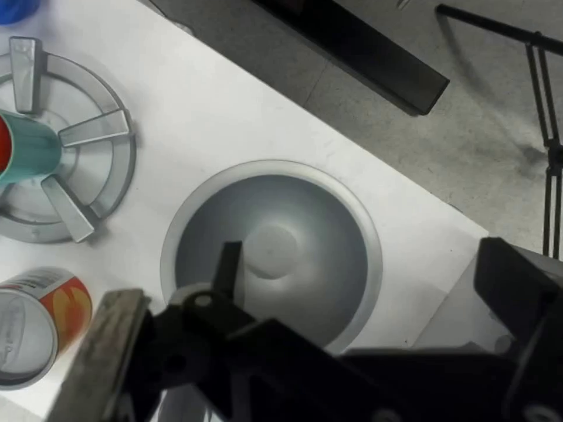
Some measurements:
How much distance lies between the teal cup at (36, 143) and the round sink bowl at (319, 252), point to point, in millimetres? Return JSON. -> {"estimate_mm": 212}
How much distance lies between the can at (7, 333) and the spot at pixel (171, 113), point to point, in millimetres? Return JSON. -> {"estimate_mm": 184}
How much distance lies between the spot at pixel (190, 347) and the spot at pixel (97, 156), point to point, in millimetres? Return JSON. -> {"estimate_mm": 239}
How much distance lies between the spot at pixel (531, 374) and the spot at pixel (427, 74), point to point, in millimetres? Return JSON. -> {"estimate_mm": 829}
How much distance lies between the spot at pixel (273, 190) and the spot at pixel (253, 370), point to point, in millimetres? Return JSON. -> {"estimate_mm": 243}
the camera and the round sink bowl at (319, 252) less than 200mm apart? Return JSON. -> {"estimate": false}
